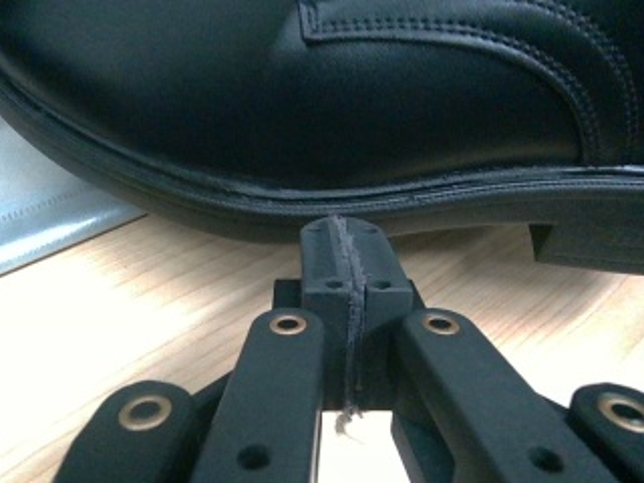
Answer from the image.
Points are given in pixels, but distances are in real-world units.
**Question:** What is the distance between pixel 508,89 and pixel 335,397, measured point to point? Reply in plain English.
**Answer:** Looks like 86 mm.

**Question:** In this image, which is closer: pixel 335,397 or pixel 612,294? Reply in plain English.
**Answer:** It looks like pixel 335,397 is nearer.

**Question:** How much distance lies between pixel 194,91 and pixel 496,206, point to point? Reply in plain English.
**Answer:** I get 86 mm.

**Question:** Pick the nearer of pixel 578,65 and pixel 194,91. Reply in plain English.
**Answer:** pixel 578,65

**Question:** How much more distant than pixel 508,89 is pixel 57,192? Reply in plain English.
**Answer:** I'd say 75 mm.

